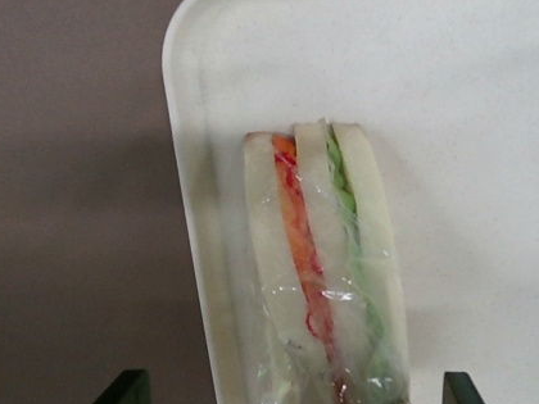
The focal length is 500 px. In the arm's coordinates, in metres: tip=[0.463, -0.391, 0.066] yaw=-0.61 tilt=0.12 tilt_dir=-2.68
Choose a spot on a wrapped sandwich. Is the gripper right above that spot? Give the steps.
Wrapped sandwich: at (331, 328)
Spot straight below the gripper: (300, 378)
Error right in the image ≈ 0.011 m
Error up in the image ≈ 0.017 m
Image right, in the arm's axes = (cos(yaw), sin(yaw)) = (cos(-0.61), sin(-0.61)) = (0.820, -0.573)
Image up, in the arm's axes = (-sin(yaw), cos(yaw)) = (0.573, 0.820)
Move = error right * image right + error up * image up = 0.011 * (0.820, -0.573) + 0.017 * (0.573, 0.820) = (0.019, 0.008) m
Target = tip + move = (0.463, -0.391) + (0.019, 0.008) = (0.482, -0.383) m
Distance to move = sqrt(0.019^2 + 0.008^2) = 0.021 m
Lined up (within 0.02 m)? 0.021 >= 0.02, so no
